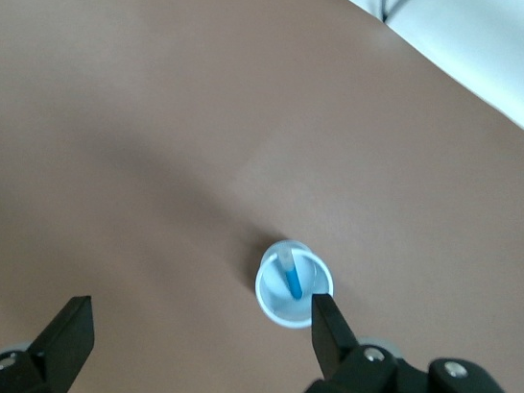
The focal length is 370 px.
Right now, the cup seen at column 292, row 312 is 0.33 m from the gripper tips.
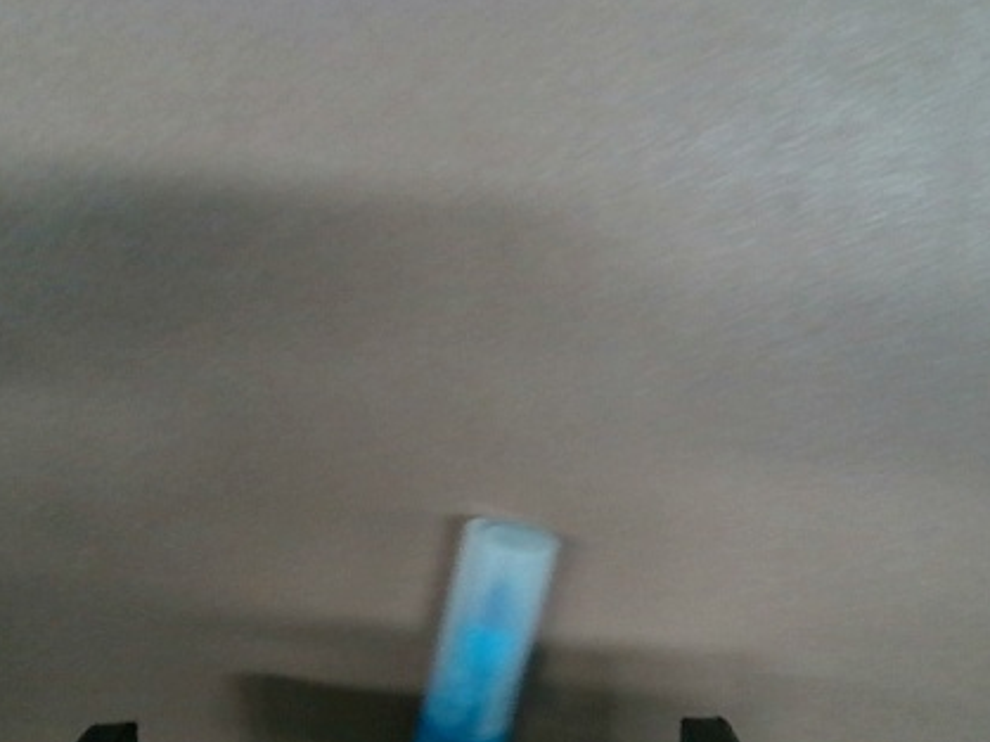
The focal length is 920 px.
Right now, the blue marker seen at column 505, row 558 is 0.04 m from the gripper tips.
